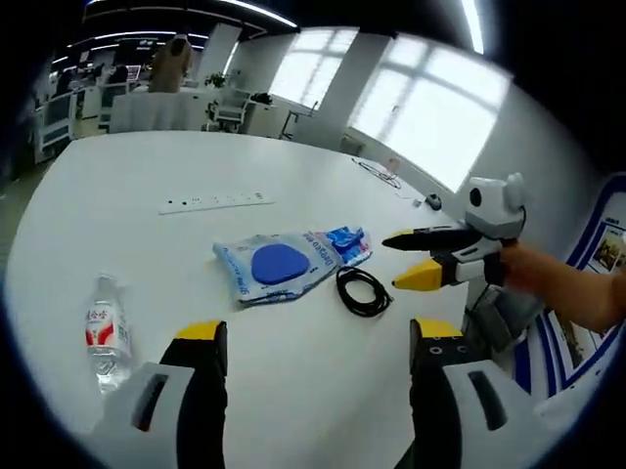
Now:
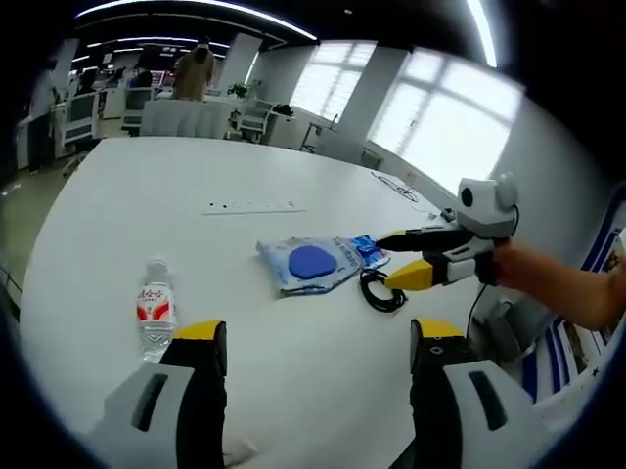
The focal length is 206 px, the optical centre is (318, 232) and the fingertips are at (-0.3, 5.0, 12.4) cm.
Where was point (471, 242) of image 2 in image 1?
[480, 243]
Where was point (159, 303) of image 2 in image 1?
[104, 325]
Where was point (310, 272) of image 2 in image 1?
[277, 275]
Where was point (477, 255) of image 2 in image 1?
[486, 256]
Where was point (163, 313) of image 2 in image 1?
[107, 337]
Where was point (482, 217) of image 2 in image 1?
[491, 217]
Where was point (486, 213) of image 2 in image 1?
[495, 213]
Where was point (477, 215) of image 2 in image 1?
[486, 215]
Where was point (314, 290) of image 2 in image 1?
[281, 297]
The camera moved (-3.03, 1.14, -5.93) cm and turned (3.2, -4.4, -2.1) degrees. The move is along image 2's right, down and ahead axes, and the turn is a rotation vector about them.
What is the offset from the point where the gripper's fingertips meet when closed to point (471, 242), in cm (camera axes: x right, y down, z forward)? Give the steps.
Match in image 1: (480, 243)
Lens distortion: too large to triangulate
Depth ≈ 18.5 cm
Right of the camera ≈ 17.2 cm
Down from the camera ≈ 1.2 cm
From the fingertips = (right, down, depth) − fingertips = (17.2, 1.2, 18.5) − (-0.3, 5.0, 12.4) = (17.5, -3.8, 6.1) cm
Would the fingertips close on that exact spot? no
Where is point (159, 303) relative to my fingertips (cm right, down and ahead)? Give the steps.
Match in image 1: (104, 325)
Lens distortion: too large to triangulate
Depth ≈ 16.9 cm
Right of the camera ≈ -17.7 cm
Down from the camera ≈ 7.9 cm
From the fingertips = (right, down, depth) − fingertips = (-17.7, 7.9, 16.9) − (-0.3, 5.0, 12.4) = (-17.4, 2.9, 4.5) cm
Would the fingertips close on that exact spot? no
